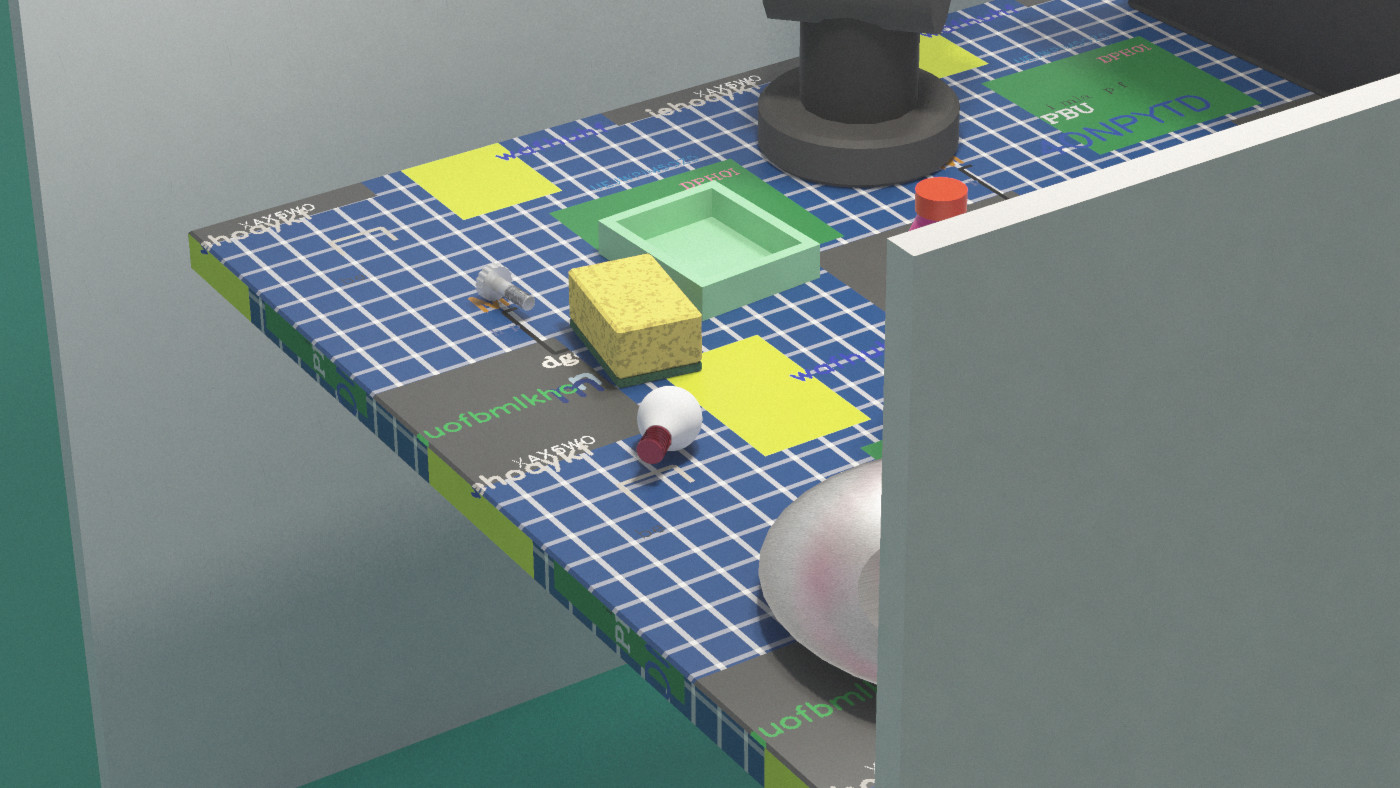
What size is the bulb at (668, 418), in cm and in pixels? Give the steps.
True size ~ 3.9 cm
Opposite edges: (668, 450), (670, 386)
Apparent size = sqrt((670 - 668)**2 + (450 - 386)**2) = 64 px
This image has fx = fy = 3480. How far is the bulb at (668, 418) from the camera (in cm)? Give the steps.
Distance from the camera = focal length * true size / apparent size = 3480 * 3.9 / 64 = 212.1 cm
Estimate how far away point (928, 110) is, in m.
2.345
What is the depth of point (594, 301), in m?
2.111
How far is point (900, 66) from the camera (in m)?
2.317
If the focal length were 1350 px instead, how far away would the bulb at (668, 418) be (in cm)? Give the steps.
Distance from the camera = focal length * true size / apparent size = 1350 * 3.9 / 64 = 82.3 cm
